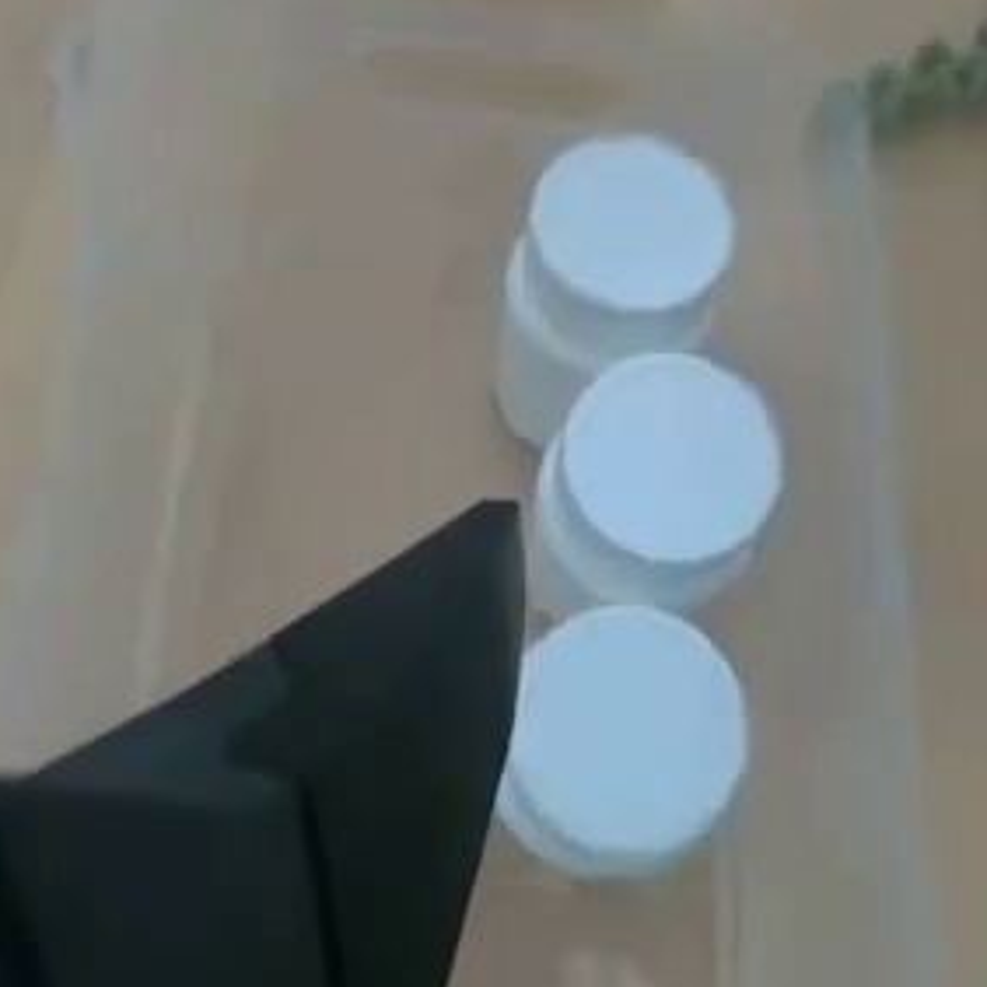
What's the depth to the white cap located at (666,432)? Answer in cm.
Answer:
17.8 cm
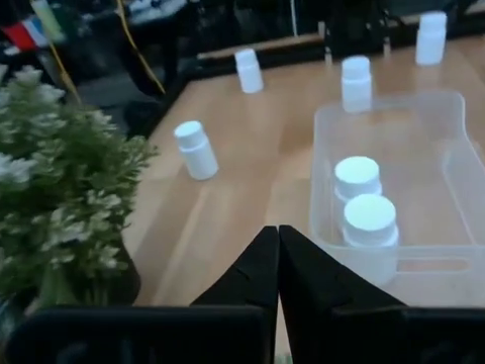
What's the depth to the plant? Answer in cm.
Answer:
19.2 cm
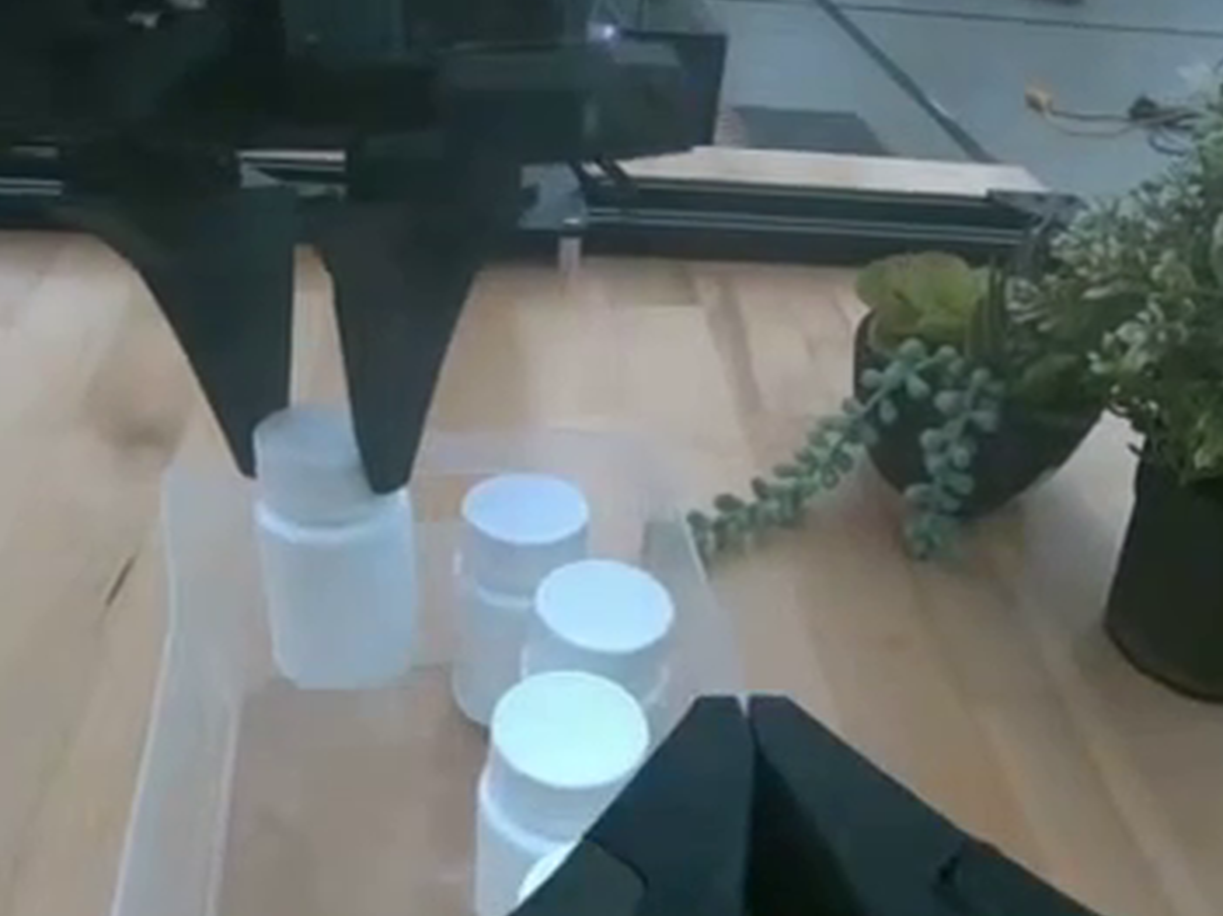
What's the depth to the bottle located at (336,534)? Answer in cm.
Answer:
27.8 cm
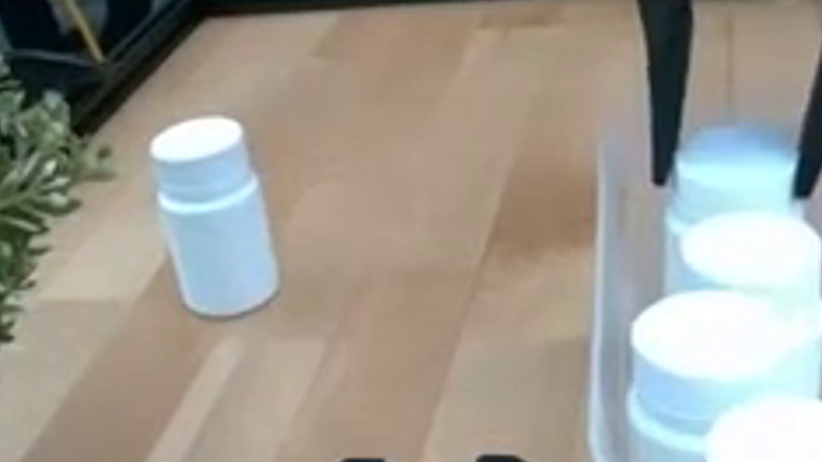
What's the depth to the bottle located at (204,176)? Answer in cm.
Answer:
43.3 cm
